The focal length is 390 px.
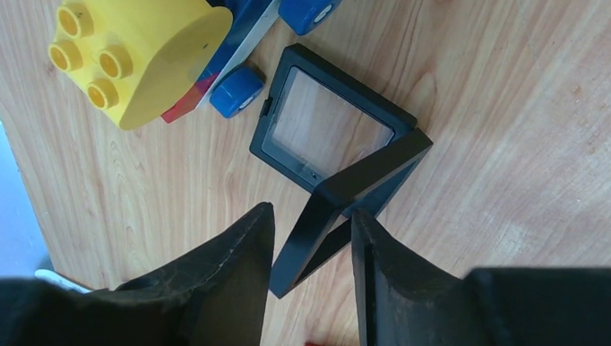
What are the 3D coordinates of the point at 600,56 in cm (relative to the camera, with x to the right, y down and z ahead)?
(10.4, -4.1, 12.7)

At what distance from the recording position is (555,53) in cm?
13.3

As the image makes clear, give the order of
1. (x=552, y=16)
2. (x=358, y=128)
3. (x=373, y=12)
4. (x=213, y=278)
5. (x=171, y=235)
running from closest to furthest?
(x=213, y=278)
(x=552, y=16)
(x=373, y=12)
(x=358, y=128)
(x=171, y=235)

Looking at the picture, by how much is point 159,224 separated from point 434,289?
0.300 meters

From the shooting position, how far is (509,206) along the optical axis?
173 mm

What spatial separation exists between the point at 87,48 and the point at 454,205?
0.165 m

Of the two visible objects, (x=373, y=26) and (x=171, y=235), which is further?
(x=171, y=235)

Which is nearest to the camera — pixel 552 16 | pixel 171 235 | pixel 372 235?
pixel 372 235

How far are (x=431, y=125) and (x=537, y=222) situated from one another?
6.7 centimetres

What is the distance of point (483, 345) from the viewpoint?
31 mm

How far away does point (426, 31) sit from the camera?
151 millimetres

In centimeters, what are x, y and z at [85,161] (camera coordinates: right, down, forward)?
(-18.5, -1.0, 33.4)

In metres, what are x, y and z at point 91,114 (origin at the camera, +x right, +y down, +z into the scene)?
(-0.159, -0.044, 0.293)

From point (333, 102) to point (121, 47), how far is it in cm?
10.1

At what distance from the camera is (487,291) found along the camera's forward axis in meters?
0.033

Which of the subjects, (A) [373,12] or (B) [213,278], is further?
(A) [373,12]

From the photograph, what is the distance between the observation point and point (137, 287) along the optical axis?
0.241 feet

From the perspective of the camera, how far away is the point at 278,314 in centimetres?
31.7

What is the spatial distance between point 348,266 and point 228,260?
16.6cm

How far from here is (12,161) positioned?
418mm

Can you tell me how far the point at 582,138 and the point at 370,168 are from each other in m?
0.086

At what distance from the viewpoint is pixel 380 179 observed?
13.8cm

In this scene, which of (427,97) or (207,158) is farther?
(207,158)
